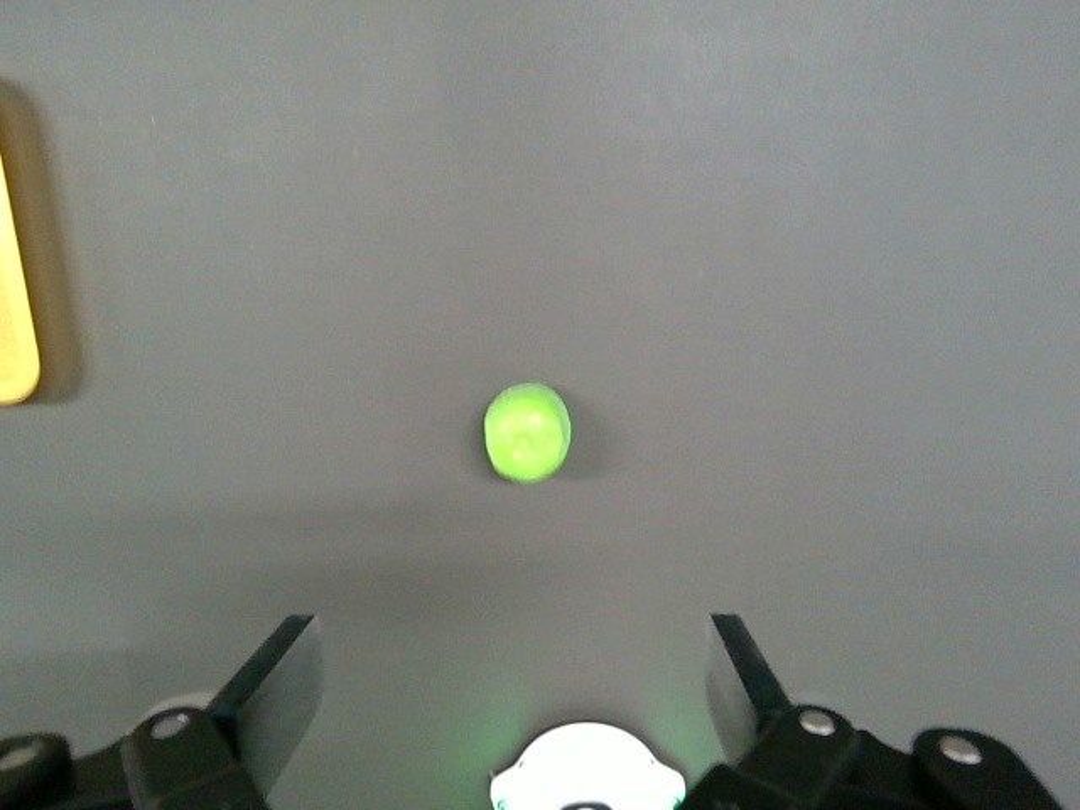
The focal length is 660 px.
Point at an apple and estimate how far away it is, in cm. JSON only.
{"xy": [527, 431], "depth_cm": 50.4}
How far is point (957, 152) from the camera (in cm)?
51.6
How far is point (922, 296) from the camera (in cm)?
54.0
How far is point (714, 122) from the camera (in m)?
0.514
